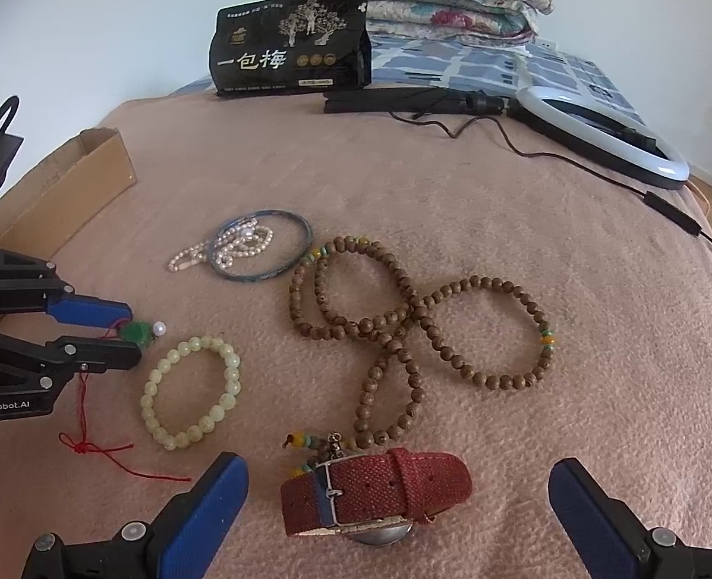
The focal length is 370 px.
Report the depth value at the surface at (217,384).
170 mm

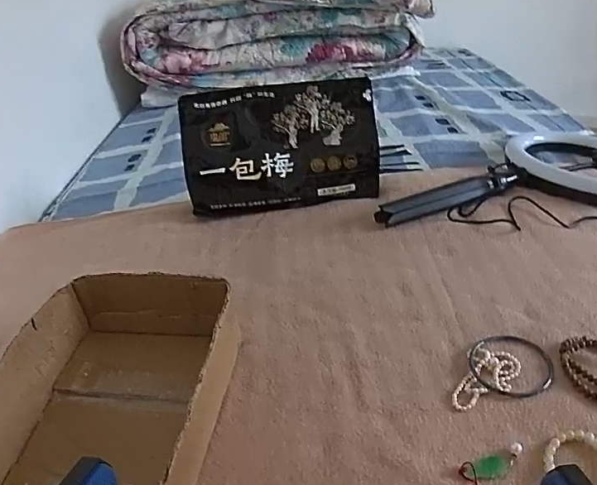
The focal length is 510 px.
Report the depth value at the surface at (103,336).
450 mm

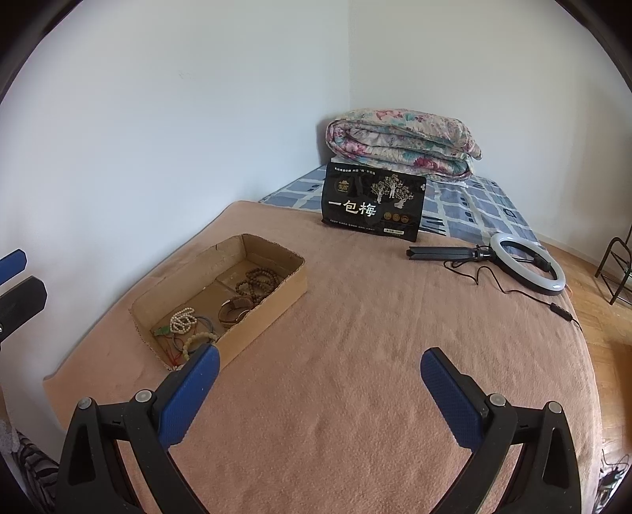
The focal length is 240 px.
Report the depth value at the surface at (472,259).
462 mm

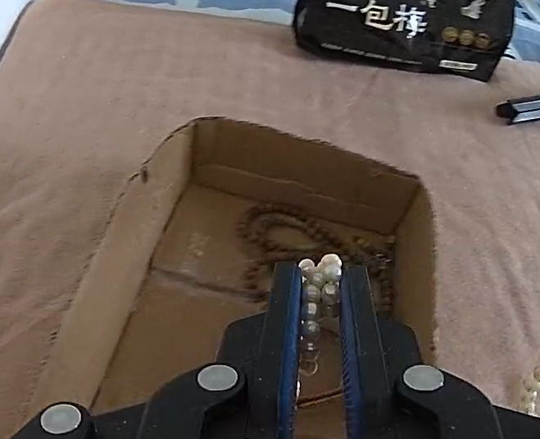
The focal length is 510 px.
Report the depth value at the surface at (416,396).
77 mm

